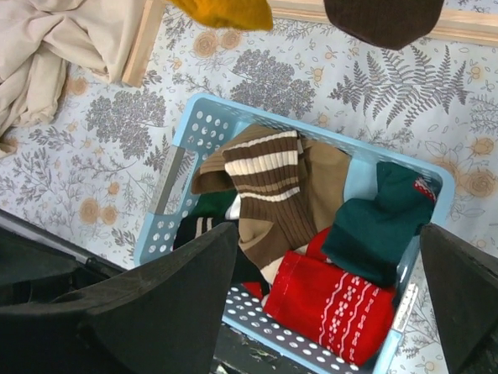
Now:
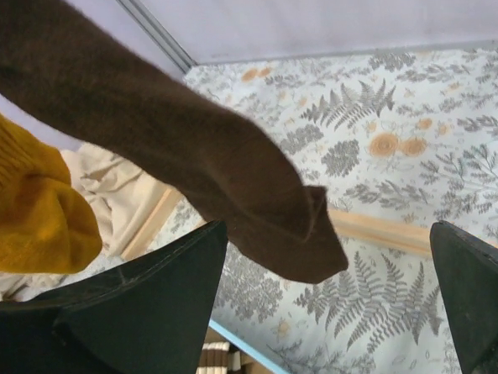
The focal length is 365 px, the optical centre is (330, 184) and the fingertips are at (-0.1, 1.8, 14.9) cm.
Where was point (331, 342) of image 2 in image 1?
[371, 123]
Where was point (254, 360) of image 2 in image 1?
[313, 143]
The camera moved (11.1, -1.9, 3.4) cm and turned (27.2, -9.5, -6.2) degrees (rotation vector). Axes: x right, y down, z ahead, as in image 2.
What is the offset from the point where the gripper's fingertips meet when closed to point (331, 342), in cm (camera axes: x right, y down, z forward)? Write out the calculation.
Same point in image 1: (371, 123)
Lens distortion: small
With the camera's turn undone = (371, 123) rotated by (-27.2, 9.5, 6.2) degrees = (435, 311)
Shift in x = 435 - 331 = 104 px
Pixels from centre = 435 - 330 = 105 px
Depth = (focal length * move right - pixels from centre * move ahead) / shift = (365 * 11.1 - 105 * 3.4) / 104 = (4051.5 - 357) / 104 = 3694.5 / 104 = 35.5 cm
Right of the camera = (x - centre x) * depth / focal length = (331 - 330) * 35.5 / 365 = 0.1 cm
Down from the camera = (y - centre y) * depth / focal length = (342 - 184) * 35.5 / 365 = 15.4 cm
Offset = (right, down, depth) - fingertips = (0.1, 15.4, 35.5) - (-0.1, 1.8, 14.9) = (0.2, 13.6, 20.6) cm
Would the fingertips close on that exact spot? no
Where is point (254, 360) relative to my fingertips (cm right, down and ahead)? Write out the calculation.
Same point in image 1: (313, 143)
Lens distortion: small
With the camera's turn undone = (313, 143) rotated by (-27.2, 9.5, 6.2) degrees = (370, 325)
Shift in x = 370 - 254 = 116 px
Pixels from centre = 370 - 330 = 40 px
Depth = (focal length * move right - pixels from centre * move ahead) / shift = (365 * 11.1 - 40 * 3.4) / 116 = (4051.5 - 136) / 116 = 3915.5 / 116 = 33.8 cm
Right of the camera ~ -7.1 cm
Down from the camera ~ 16.4 cm
Offset = (right, down, depth) - fingertips = (-7.1, 16.4, 33.8) - (-0.1, 1.8, 14.9) = (-7.0, 14.6, 18.9) cm
Would the fingertips close on that exact spot? no
